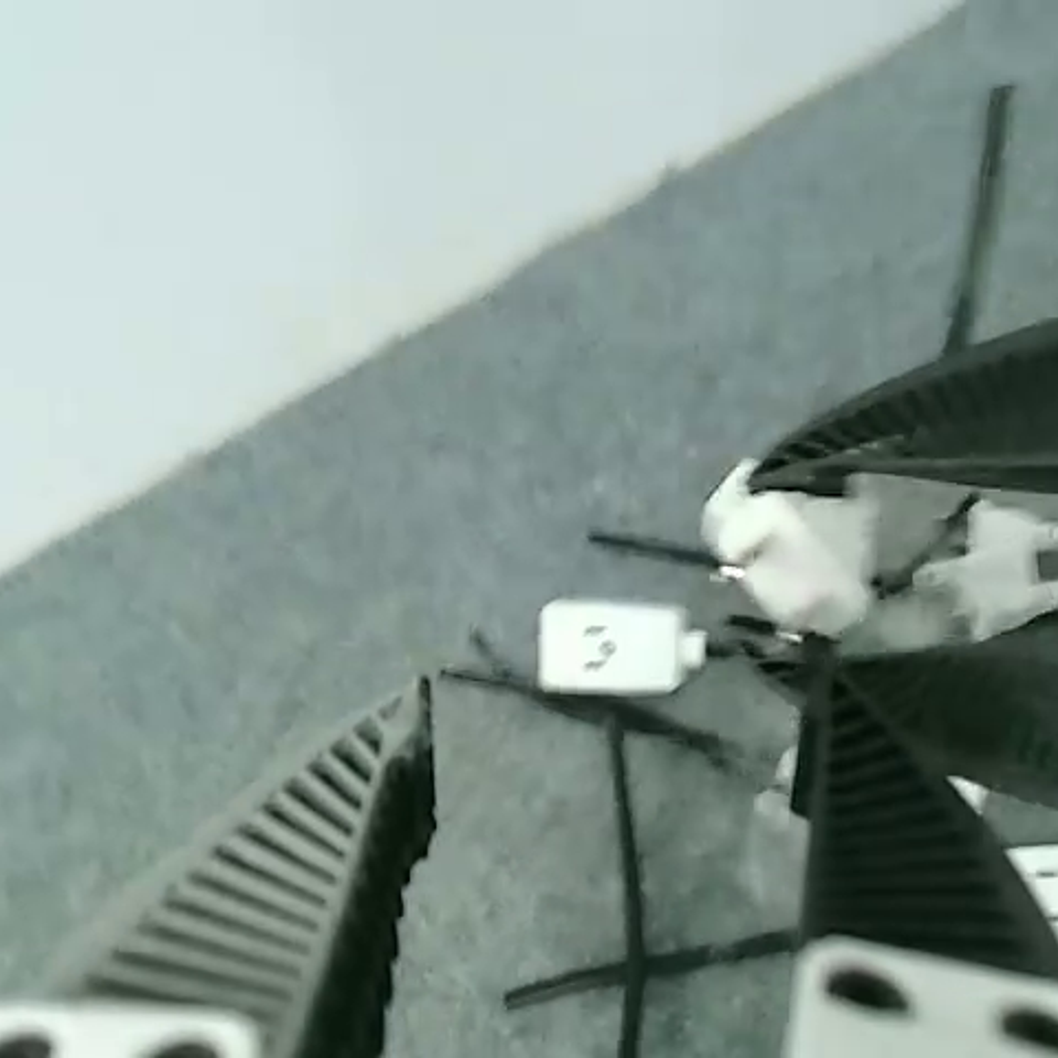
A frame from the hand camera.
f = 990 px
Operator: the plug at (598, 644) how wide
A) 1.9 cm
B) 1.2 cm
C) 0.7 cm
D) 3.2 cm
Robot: D)
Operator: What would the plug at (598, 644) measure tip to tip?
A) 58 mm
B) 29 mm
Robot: A)
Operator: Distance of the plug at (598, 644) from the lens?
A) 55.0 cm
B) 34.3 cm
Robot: B)
